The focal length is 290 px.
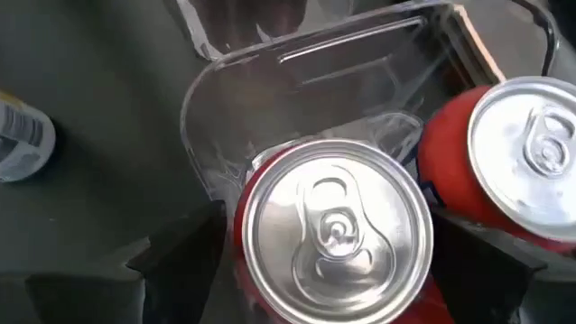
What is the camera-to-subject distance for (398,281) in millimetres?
78

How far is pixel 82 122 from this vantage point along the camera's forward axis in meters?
0.228

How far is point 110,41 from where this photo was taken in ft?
0.817

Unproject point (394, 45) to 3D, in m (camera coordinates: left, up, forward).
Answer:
(-0.093, 0.102, 0.255)

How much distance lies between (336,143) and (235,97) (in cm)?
16.7

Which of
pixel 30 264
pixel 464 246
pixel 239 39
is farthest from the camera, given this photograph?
pixel 239 39

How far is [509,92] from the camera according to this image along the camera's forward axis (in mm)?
97

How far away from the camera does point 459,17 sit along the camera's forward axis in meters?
0.242

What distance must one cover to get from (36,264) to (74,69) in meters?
0.151

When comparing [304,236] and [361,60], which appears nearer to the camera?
[304,236]

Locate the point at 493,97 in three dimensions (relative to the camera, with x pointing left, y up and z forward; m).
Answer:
(-0.068, 0.021, 0.096)

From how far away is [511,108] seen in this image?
95 millimetres

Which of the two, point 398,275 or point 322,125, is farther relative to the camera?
point 322,125

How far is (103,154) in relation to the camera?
0.221m

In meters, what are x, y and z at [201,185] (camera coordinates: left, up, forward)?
(0.063, -0.017, 0.217)

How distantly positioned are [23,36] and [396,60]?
12.42 inches

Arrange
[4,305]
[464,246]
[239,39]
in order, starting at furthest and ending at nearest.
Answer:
1. [239,39]
2. [464,246]
3. [4,305]

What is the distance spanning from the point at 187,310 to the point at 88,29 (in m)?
0.273

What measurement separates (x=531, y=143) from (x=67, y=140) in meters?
0.279

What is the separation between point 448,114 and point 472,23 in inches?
8.77

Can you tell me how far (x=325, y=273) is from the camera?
0.259 feet

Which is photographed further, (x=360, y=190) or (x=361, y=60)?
(x=361, y=60)

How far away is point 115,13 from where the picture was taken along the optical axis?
0.257 meters
